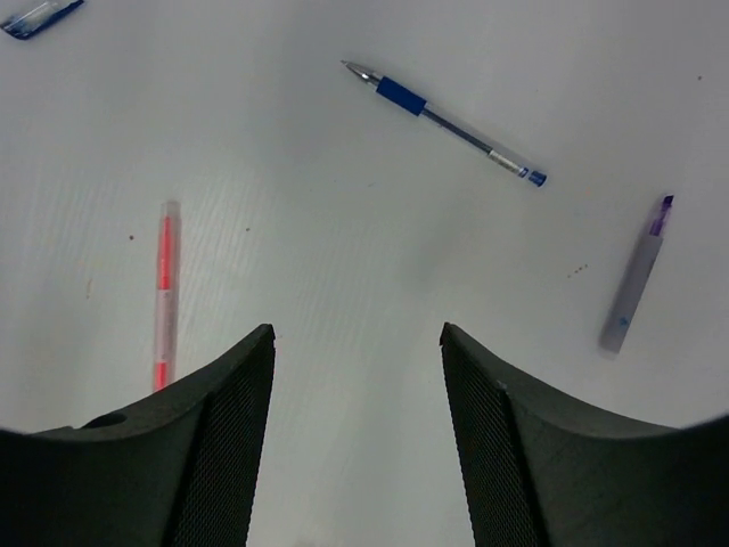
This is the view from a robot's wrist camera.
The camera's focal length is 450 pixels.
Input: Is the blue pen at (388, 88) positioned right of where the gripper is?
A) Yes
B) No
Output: A
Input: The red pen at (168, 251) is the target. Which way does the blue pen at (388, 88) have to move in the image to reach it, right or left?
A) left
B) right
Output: A
